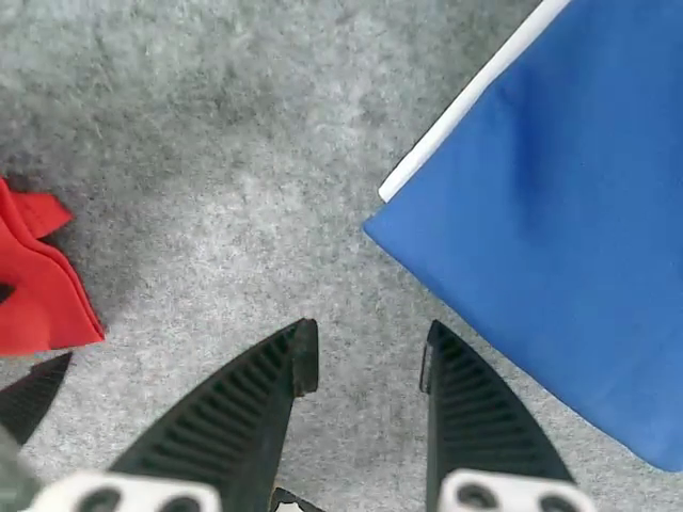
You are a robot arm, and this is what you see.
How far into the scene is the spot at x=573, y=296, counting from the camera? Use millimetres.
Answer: around 170 millimetres
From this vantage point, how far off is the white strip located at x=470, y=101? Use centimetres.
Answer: around 17.0 centimetres
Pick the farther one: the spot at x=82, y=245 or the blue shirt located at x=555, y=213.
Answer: the spot at x=82, y=245
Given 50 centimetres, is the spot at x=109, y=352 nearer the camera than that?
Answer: yes
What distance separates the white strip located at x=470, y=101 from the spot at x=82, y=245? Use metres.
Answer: around 0.169 metres
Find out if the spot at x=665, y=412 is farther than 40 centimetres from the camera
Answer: no
